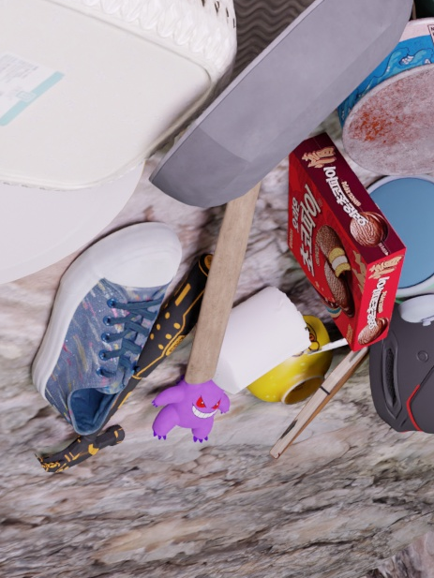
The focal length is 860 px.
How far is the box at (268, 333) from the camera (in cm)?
88.3
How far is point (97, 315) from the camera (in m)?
0.70
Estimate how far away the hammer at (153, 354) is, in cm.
85.2
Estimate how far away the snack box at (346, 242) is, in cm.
76.3
